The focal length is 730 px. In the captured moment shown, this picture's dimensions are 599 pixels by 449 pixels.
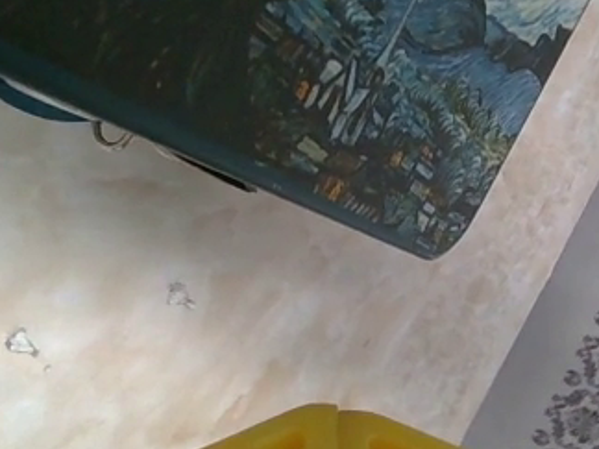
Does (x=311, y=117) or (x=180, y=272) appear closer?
(x=311, y=117)

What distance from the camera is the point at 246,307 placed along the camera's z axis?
10.19 inches

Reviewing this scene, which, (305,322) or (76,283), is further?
(305,322)

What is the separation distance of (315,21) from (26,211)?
100mm

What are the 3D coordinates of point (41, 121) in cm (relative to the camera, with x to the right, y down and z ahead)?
(-5.6, -2.3, 16.0)

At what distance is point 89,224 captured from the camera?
0.184 metres

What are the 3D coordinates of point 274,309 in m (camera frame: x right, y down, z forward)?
(-0.009, 0.031, 0.273)

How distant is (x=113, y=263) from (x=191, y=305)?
1.63 inches

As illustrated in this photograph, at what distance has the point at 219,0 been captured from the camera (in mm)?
80

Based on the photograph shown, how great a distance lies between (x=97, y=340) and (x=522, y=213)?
12.88 inches

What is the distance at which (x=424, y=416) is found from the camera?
486 millimetres

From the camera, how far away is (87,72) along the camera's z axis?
2.81 inches

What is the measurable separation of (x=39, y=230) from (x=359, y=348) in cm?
20.8

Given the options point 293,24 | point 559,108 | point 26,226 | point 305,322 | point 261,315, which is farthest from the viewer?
point 559,108

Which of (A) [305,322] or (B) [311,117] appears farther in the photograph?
(A) [305,322]

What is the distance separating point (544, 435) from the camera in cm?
64.2

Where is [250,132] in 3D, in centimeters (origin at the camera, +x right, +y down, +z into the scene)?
(-0.6, -1.2, 9.4)

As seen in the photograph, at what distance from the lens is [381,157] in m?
0.125

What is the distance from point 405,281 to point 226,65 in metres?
0.285

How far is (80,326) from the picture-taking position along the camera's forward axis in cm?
19.9

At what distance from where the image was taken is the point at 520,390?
0.659m

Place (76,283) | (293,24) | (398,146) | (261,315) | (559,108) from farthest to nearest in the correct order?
(559,108), (261,315), (76,283), (398,146), (293,24)

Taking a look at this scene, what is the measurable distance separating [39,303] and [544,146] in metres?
0.339
